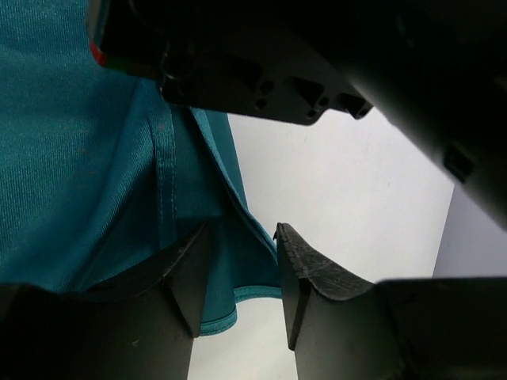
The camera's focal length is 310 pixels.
Operator: If we only count the gripper's forward direction, how far is the cloth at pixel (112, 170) from the fingertips? In millimetres, please.
Robot: 8 millimetres.
Operator: The cloth sits on which side of the fingers, left or right?
Robot: Left.
